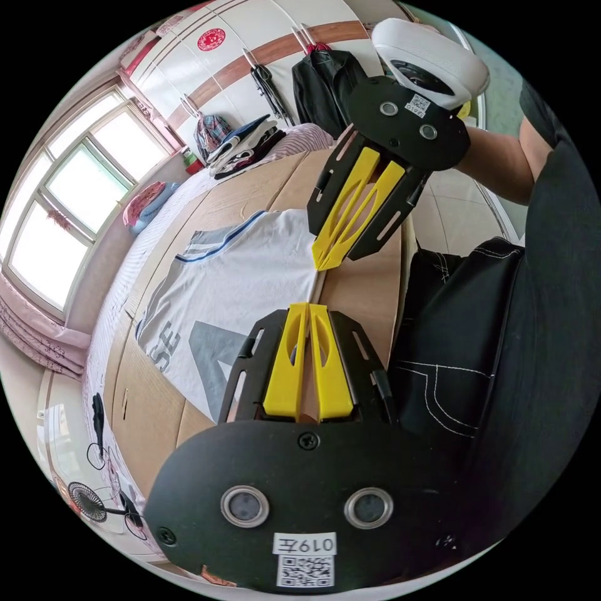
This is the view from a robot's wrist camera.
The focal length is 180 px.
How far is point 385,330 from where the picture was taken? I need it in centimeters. about 21.0 cm
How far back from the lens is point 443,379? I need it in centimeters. about 15.5 cm
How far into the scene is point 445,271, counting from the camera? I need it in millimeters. about 232 mm
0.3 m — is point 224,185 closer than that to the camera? no
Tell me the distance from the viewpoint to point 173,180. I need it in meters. about 2.112 m
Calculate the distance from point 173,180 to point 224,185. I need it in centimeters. about 283.5 cm
